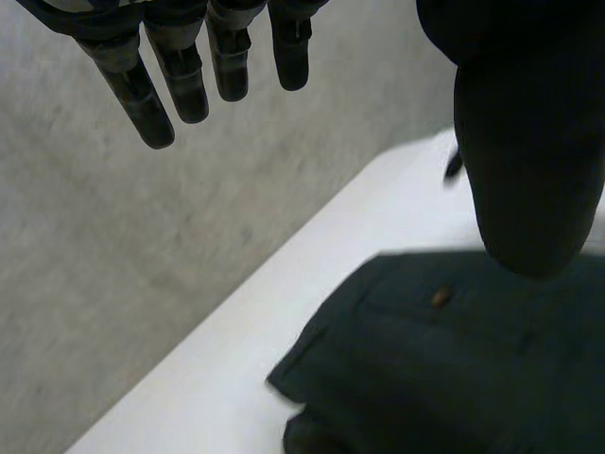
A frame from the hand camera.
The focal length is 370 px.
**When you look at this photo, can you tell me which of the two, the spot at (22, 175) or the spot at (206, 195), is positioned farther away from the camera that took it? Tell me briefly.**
That's the spot at (206, 195).

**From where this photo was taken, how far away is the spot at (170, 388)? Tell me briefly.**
It's about 54.8 cm away.

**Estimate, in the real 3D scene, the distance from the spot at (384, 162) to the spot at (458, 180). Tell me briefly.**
32.8 cm or so.

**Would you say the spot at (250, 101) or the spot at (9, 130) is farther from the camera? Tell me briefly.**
That's the spot at (250, 101).

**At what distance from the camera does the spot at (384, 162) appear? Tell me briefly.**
89.1 cm, roughly.

